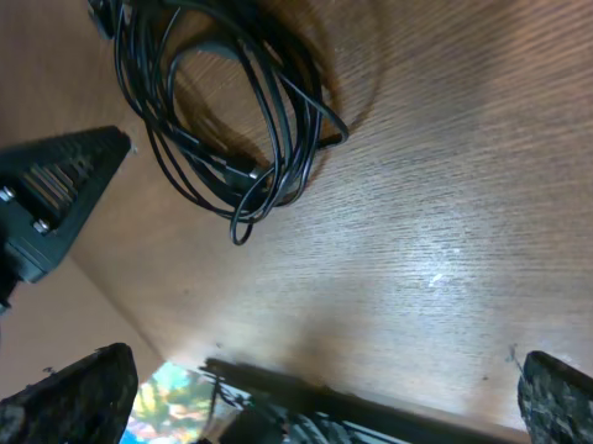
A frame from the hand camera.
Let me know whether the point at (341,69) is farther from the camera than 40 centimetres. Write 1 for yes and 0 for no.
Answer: 0
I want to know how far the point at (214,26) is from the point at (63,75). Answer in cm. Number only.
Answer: 22
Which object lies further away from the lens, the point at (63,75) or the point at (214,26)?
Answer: point at (63,75)
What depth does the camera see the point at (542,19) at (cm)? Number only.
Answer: 11
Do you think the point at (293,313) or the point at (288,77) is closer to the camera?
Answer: point at (288,77)
